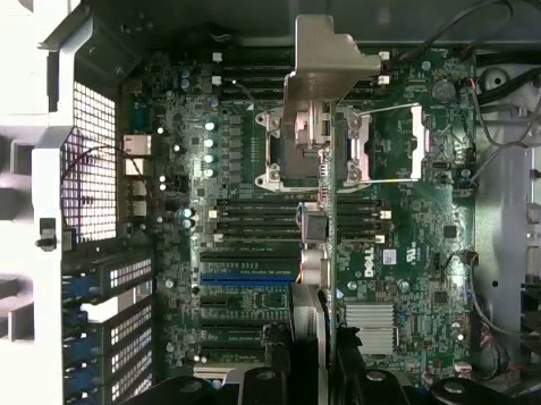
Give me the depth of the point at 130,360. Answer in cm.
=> It's roughly 35.1 cm from the lens.
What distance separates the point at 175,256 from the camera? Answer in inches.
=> The point at 175,256 sits about 16.1 in away.
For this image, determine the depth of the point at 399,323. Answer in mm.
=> Maybe 392 mm.
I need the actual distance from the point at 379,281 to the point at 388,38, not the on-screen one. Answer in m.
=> ~0.212 m
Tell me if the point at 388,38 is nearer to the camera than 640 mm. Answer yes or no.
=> Yes.
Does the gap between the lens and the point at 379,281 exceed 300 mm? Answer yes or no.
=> Yes.
